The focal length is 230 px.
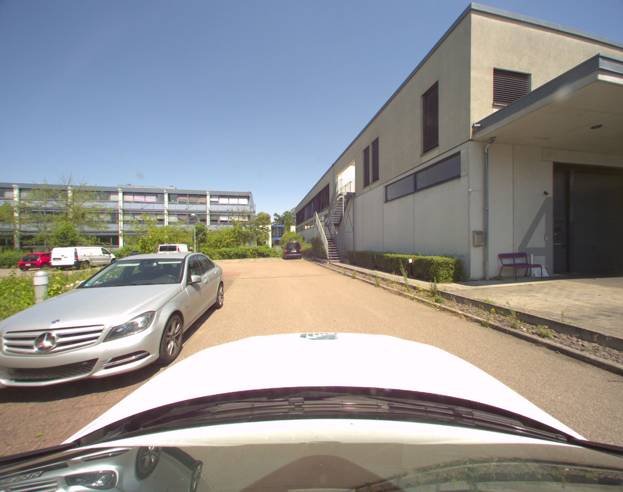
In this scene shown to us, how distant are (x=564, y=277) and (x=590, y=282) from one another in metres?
0.86

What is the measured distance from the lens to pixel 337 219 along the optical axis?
22.6m

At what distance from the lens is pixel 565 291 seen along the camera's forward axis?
5.98m

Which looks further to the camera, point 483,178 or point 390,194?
point 390,194

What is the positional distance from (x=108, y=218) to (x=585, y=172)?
4791cm

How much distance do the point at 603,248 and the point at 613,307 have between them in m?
7.98

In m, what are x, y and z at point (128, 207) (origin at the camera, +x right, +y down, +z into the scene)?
(-27.78, -5.43, 34.49)

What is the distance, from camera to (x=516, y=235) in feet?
27.3

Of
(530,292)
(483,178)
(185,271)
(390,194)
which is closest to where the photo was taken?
(185,271)

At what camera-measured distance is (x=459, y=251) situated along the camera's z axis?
329 inches

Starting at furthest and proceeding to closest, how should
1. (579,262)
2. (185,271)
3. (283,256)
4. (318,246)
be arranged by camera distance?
(283,256), (318,246), (579,262), (185,271)

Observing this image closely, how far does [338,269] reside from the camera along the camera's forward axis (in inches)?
519

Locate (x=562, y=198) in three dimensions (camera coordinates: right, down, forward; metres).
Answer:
(9.80, -1.80, 9.25)

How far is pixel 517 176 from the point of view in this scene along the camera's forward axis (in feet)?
27.3

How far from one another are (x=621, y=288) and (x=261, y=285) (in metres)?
10.8

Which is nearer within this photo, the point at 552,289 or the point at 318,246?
the point at 552,289

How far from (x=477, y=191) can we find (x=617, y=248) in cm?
776

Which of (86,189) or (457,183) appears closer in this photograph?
(457,183)

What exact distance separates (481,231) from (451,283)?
211 centimetres

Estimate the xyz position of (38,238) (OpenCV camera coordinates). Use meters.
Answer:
(-30.98, -0.67, 26.04)

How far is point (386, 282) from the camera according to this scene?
896cm

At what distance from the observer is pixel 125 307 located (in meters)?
2.78

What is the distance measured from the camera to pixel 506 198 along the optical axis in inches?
322
